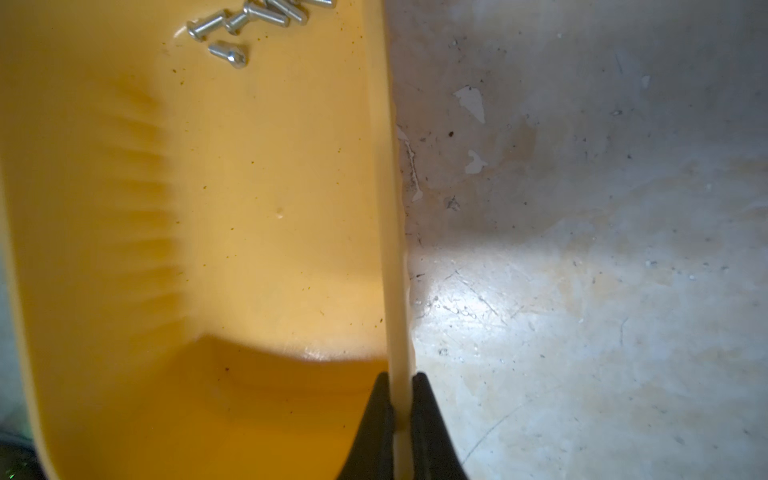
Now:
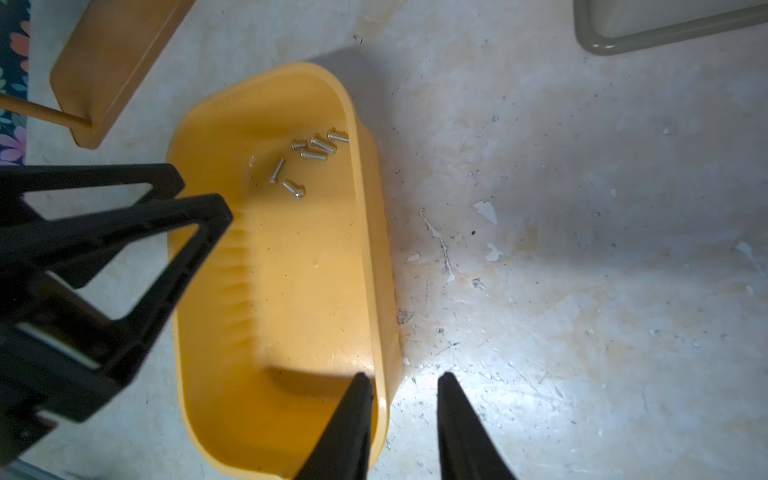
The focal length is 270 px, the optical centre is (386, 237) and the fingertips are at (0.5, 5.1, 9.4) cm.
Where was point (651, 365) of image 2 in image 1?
[637, 299]
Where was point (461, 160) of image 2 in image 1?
[441, 18]
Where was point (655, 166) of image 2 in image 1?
[710, 43]
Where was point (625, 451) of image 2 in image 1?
[589, 381]
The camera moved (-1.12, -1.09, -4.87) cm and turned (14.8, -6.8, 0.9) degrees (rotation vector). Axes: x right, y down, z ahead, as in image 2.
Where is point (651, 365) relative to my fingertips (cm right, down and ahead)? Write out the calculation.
Match in image 1: (637, 299)
Lens distortion: small
Corrected for the turn = (637, 299) rotated by (-14.8, 6.8, -0.9) degrees = (740, 389)
Disparity in x = 740 − 651 = 89 px
Pixels from centre = 740 − 386 = 354 px
Depth = (focal length × move right − pixels from centre × move ahead) ÷ disparity = (270 × (-1.12) − 354 × (-4.87)) ÷ 89 = (-302.4 − (-1723.98)) ÷ 89 = 1421.58 ÷ 89 = 16.0 cm
Right of the camera ≈ 15.7 cm
Down from the camera ≈ 7.2 cm
From the fingertips = (right, down, depth) − fingertips = (15.7, 7.2, 16.0) − (0.5, 5.1, 9.4) = (15.2, 2.1, 6.6) cm
Between the fingers? no
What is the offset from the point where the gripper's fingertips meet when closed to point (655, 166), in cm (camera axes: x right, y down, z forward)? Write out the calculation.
Match in image 1: (710, 43)
Lens distortion: small
Corrected for the turn = (710, 43) rotated by (-14.8, 6.8, -0.9) degrees = (738, 109)
Disparity in x = 738 − 655 = 83 px
Pixels from centre = 738 − 386 = 352 px
Depth = (focal length × move right − pixels from centre × move ahead) ÷ disparity = (270 × (-1.12) − 352 × (-4.87)) ÷ 83 = (-302.4 − (-1714.24)) ÷ 83 = 1411.84 ÷ 83 = 17.0 cm
Right of the camera ≈ 17.0 cm
Down from the camera ≈ -4.2 cm
From the fingertips = (right, down, depth) − fingertips = (17.0, -4.2, 17.0) − (0.5, 5.1, 9.4) = (16.5, -9.3, 7.6) cm
Between the fingers? no
